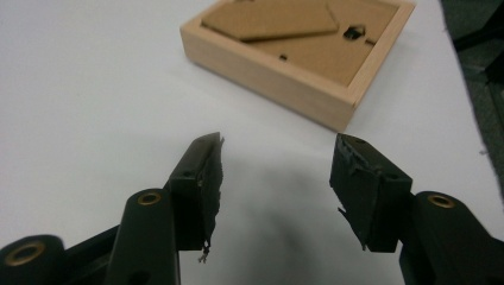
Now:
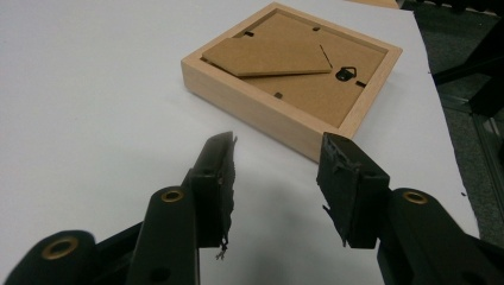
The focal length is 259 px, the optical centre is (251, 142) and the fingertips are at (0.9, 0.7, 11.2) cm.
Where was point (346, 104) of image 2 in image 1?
[355, 63]
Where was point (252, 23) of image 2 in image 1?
out of view
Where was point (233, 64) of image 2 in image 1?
[235, 28]
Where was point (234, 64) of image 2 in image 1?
[236, 28]
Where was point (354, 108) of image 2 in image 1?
[364, 66]
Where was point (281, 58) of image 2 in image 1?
[284, 20]
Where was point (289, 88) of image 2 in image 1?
[294, 50]
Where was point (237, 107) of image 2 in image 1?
[240, 74]
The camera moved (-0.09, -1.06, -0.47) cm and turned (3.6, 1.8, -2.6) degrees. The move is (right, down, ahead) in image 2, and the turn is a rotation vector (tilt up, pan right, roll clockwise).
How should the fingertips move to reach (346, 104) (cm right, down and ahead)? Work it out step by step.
In image 1: (355, 63)
Lens distortion: small
Without the rotation = (355, 63) rotated by (-3.6, -1.8, 2.6) degrees = (347, 86)
Parallax in y = 86 - 104 = -18 px
Pixels from centre = 86 - 142 = -56 px
Depth = (focal length * move down - pixels from centre * move ahead) / parallax = (259 * (-1.06) - (-56) * (-0.47)) / (-18) = (-274.54 - 26.32) / (-18) = -300.86 / (-18) = 16.7 cm
Right of the camera = (x - centre x) * depth / focal length = (346 - 251) * 16.7 / 259 = 6.1 cm
Down from the camera = (y - centre y) * depth / focal length = (104 - 142) * 16.7 / 259 = -2.5 cm
From the fingertips = (right, down, depth) - fingertips = (6.1, -2.5, 16.7) - (0.9, 0.7, 11.2) = (5.2, -3.2, 5.5) cm
Between the fingers? no
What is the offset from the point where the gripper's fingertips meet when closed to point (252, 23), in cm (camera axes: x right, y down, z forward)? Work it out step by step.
In image 1: out of view, so can't triangulate
Depth by eye: about 21.1 cm
Right of the camera = (x - centre x) * depth / focal length = (252 - 251) * 21.1 / 259 = 0.1 cm
Down from the camera = (y - centre y) * depth / focal length = (23 - 142) * 21.1 / 259 = -9.7 cm
From the fingertips = (right, down, depth) - fingertips = (0.1, -9.7, 21.1) - (0.9, 0.7, 11.2) = (-0.8, -10.4, 9.9) cm
Between the fingers? no
